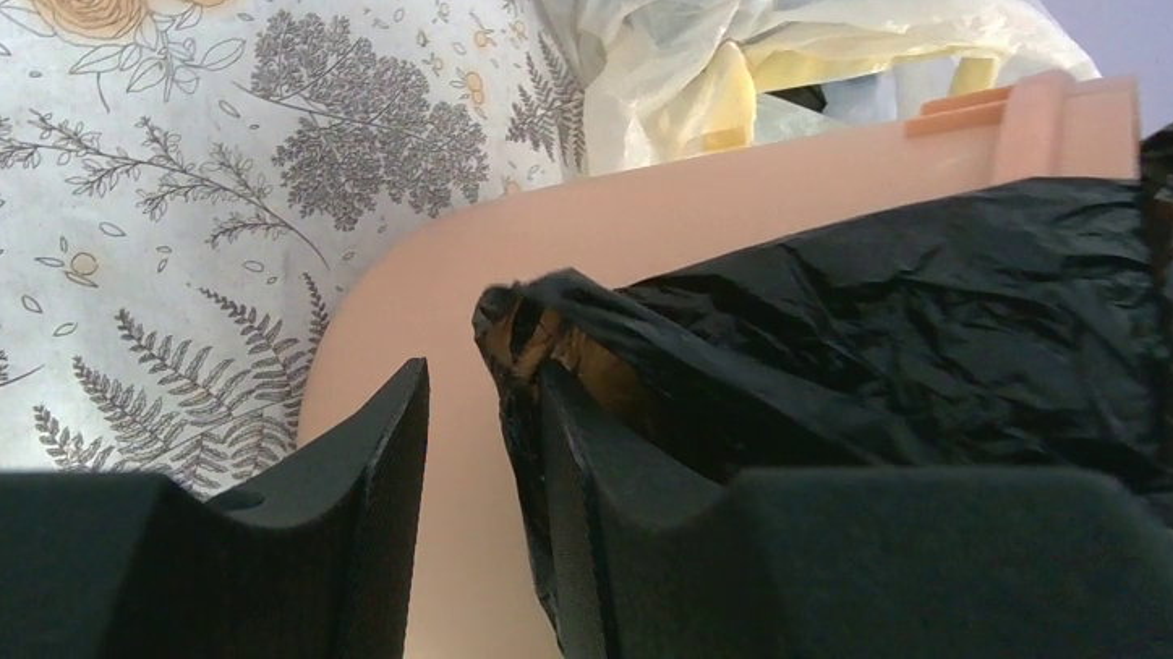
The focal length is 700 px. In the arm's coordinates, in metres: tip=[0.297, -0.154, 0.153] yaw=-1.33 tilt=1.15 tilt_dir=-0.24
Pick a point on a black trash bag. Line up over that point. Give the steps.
Black trash bag: at (938, 334)
Where the gripper would land: (485, 365)
Gap right in the image ≈ 0.015 m
Gap up in the image ≈ 0.008 m
Image right, in the arm's axes = (cos(yaw), sin(yaw)) = (cos(-1.33), sin(-1.33)) = (0.238, -0.971)
Image up, in the arm's axes = (-sin(yaw), cos(yaw)) = (0.971, 0.238)
Move = gap right × image right + gap up × image up = 0.015 × (0.238, -0.971) + 0.008 × (0.971, 0.238) = (0.011, -0.013) m
Goal = tip + move = (0.297, -0.154) + (0.011, -0.013) = (0.308, -0.167) m
Length of the move = √(0.011² + (-0.013)²) = 0.017 m
Lined up to begin with (within 0.02 m)? 0.017 < 0.02, so yes
